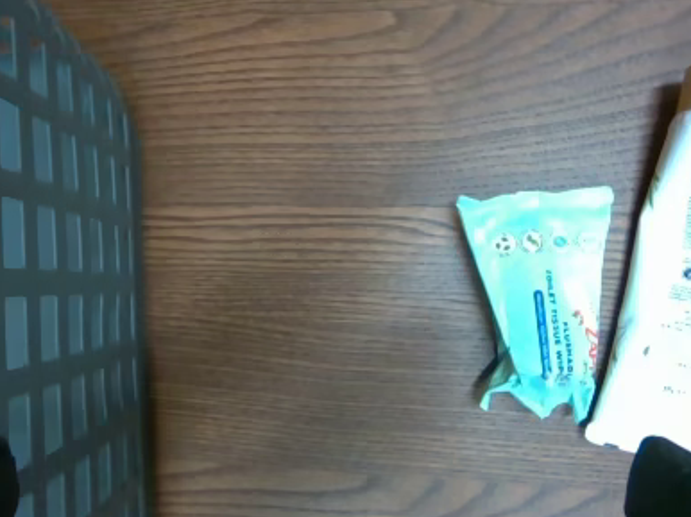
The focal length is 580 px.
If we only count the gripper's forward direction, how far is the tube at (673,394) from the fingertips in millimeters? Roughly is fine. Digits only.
174
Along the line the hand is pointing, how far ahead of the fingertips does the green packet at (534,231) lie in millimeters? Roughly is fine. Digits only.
220
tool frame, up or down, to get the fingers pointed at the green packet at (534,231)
down
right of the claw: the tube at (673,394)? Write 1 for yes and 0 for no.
1
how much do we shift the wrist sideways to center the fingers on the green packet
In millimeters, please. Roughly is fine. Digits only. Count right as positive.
121
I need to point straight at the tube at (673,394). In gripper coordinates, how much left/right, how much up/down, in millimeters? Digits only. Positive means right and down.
(192, 125)
